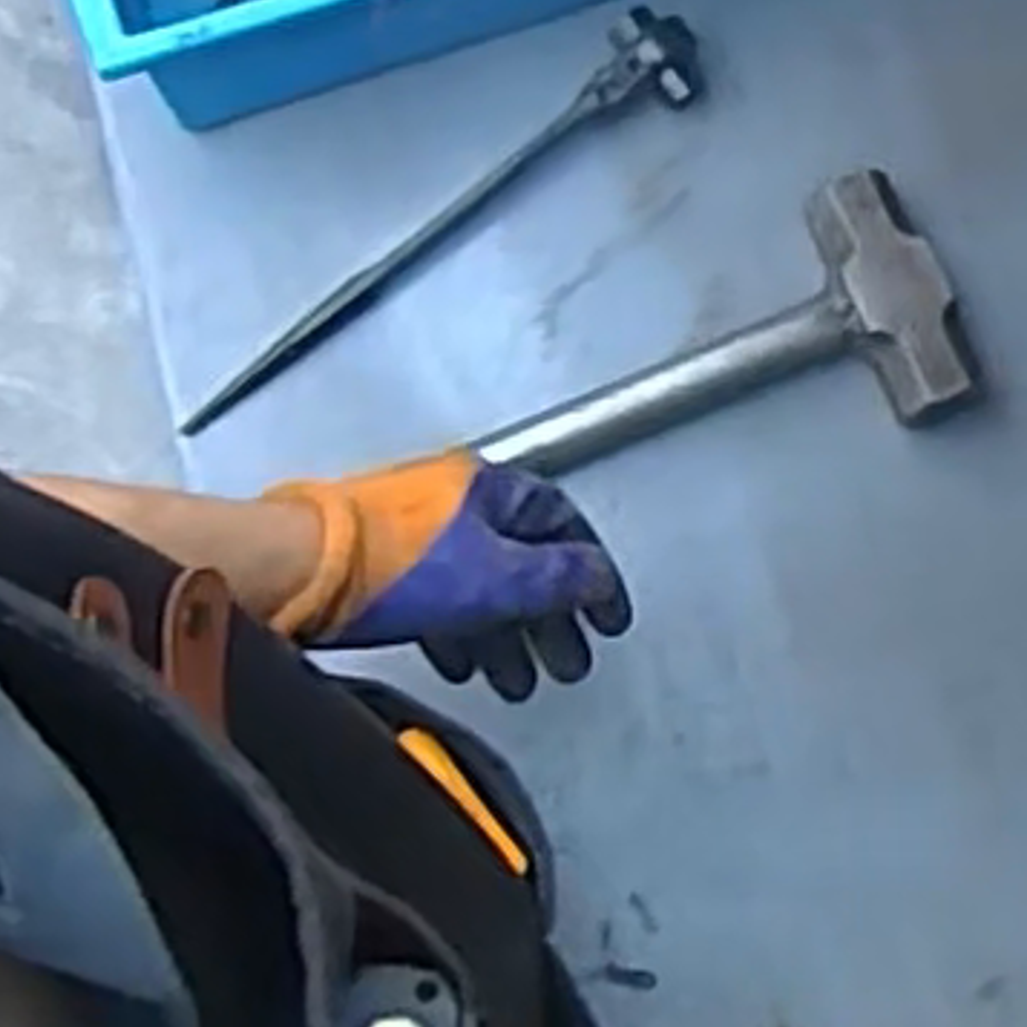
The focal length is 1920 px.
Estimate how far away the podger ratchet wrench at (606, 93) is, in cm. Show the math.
Edges: (201, 432), (663, 13)
True span across the line of sight ≈ 29.5 cm
Span in the image = √((663 - 201)² + (432 - 13)²) = 624 px
Depth = focal length × true span / span in the image = 1920 × 29.5 / 624 = 90.8 cm
